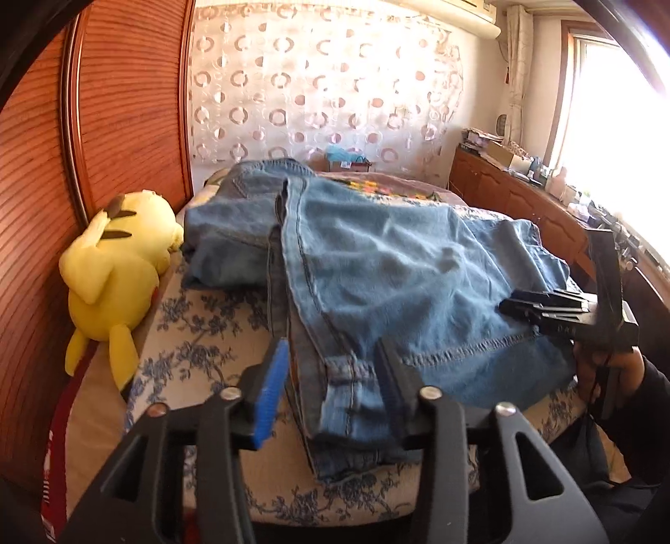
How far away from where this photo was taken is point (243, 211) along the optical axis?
0.264m

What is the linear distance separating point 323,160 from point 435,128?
103.2cm

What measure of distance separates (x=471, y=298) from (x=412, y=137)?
214.4cm

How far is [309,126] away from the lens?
1.799 meters

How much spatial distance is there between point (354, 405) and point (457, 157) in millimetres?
2496

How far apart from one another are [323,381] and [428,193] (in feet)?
4.856

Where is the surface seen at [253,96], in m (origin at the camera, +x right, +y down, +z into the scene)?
(-0.619, -1.407, 1.565)

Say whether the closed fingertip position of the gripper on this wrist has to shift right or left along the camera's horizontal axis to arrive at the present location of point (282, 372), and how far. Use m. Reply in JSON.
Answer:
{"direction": "left", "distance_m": 0.020}

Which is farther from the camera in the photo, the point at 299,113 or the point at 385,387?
the point at 299,113

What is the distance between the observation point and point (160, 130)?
2.390 feet

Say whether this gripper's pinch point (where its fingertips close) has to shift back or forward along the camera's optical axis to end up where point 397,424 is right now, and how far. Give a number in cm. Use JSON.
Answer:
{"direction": "back", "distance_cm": 6.1}

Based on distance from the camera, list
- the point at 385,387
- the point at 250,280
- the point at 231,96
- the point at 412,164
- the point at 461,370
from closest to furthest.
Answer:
the point at 385,387 → the point at 461,370 → the point at 250,280 → the point at 231,96 → the point at 412,164

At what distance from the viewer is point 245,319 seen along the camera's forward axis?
0.754ft

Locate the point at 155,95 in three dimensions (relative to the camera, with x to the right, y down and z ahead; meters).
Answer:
(-0.673, -0.693, 0.609)

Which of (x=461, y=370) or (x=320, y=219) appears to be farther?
(x=320, y=219)

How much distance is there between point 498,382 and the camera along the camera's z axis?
166 mm

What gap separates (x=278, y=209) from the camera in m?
0.206

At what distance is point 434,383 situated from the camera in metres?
0.156

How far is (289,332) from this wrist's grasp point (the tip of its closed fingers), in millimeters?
64

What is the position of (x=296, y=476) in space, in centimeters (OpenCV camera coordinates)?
(-2.4, 12.9, 13.0)

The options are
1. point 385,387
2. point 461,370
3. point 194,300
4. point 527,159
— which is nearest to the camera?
point 385,387

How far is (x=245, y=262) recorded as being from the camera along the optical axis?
0.710ft

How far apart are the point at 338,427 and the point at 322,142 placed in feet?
7.045

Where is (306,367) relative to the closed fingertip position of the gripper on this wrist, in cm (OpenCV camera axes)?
(-1.7, 2.3, 3.0)

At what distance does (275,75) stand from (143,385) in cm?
212.1

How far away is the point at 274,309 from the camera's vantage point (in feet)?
0.666

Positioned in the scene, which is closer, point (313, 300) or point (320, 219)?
point (313, 300)
